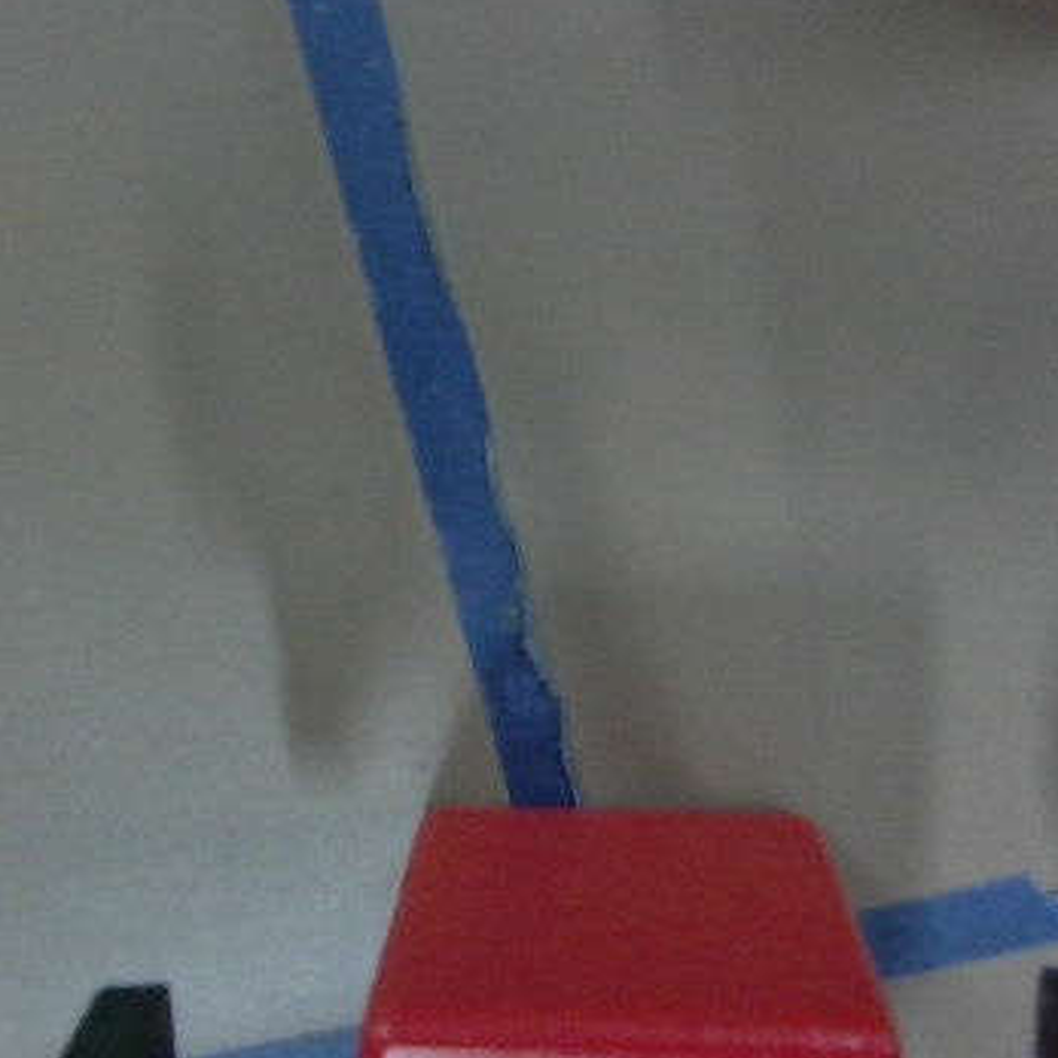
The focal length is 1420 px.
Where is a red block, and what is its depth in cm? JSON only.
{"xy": [629, 1022], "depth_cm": 13.1}
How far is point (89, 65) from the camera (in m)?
0.160
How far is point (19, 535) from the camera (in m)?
0.172
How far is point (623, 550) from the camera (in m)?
0.167
